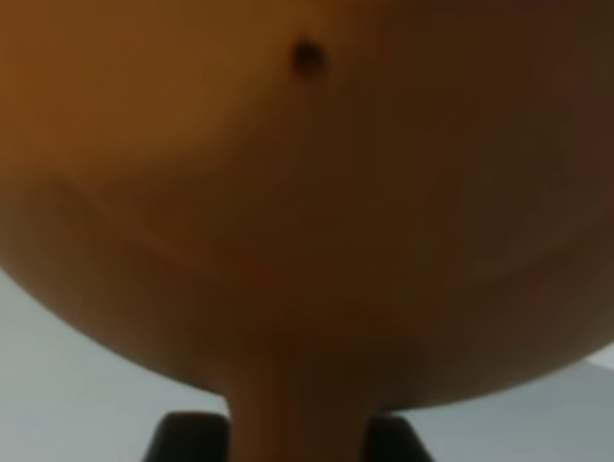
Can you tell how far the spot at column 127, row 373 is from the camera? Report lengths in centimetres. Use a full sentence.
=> The spot at column 127, row 373 lies at roughly 42.8 centimetres from the camera.
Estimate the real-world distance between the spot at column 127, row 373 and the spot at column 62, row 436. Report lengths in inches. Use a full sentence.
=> The distance of the spot at column 127, row 373 from the spot at column 62, row 436 is about 1.1 inches.
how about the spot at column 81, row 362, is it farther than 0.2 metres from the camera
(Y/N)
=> Y
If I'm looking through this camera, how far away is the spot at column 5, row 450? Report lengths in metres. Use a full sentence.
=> From the viewpoint of this photo, the spot at column 5, row 450 is 0.417 metres away.
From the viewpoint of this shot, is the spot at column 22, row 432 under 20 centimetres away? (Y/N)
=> N
